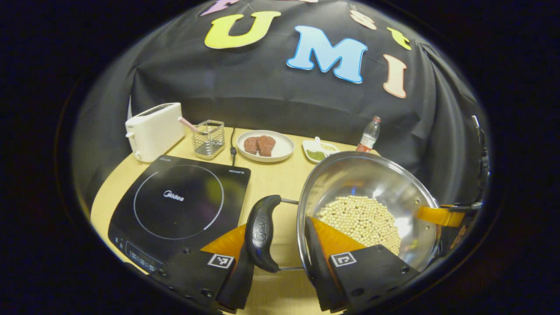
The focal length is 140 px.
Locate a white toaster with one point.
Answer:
(153,130)

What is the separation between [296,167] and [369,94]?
529 millimetres

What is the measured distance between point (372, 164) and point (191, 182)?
0.369m

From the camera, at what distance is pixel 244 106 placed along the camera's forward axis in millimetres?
586

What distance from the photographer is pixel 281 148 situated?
1.781ft

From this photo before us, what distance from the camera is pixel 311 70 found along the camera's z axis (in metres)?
0.483

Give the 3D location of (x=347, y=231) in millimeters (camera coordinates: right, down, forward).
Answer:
(98, 121, 164)

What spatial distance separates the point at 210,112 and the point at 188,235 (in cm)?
61.2

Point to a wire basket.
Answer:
(209,139)

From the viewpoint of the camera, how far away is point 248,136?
0.559 metres

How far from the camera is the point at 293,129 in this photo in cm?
64.9

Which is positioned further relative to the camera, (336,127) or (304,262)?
(336,127)

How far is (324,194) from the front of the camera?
205 mm

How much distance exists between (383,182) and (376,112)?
0.531m

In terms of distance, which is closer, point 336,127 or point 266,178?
point 266,178

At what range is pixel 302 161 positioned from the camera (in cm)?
48.4

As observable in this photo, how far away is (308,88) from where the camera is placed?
1.746ft

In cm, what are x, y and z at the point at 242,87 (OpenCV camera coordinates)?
(-16.9, -35.6, 52.8)

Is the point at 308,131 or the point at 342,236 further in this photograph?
the point at 308,131
